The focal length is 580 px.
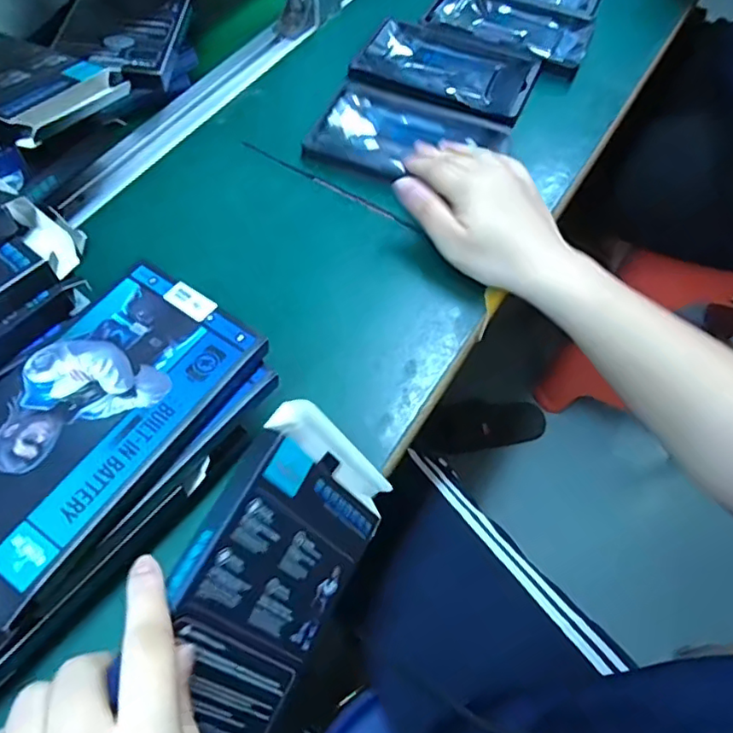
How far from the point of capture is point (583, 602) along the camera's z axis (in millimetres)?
789

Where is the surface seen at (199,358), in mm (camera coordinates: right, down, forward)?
(-91, -4, 311)

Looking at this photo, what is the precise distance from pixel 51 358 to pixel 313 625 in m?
0.198

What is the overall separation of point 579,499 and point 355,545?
567 millimetres

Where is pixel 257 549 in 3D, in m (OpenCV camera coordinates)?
(-0.052, 0.086, 0.273)

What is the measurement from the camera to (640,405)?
1.310 feet

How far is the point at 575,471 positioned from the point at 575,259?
47.2cm

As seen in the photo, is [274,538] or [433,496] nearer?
[274,538]

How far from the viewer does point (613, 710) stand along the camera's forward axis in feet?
0.914

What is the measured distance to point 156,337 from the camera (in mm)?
314

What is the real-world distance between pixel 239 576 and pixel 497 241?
0.269m

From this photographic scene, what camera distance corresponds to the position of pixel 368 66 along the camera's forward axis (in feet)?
1.732

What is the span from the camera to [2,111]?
0.370m

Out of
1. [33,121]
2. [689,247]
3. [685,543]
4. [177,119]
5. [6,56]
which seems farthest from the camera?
[689,247]

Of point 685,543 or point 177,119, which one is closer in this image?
point 177,119

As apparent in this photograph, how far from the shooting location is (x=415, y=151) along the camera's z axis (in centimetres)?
47.6

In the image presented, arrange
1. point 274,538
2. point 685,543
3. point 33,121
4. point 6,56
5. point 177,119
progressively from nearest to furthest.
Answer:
point 274,538
point 33,121
point 6,56
point 177,119
point 685,543

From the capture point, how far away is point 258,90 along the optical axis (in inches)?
20.80

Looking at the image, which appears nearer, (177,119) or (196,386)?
(196,386)

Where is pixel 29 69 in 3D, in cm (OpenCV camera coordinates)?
(-24.1, -21.2, 40.2)

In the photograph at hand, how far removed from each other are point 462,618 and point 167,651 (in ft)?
0.956

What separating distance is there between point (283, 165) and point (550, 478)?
1.861ft

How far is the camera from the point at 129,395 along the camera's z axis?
29.7 cm
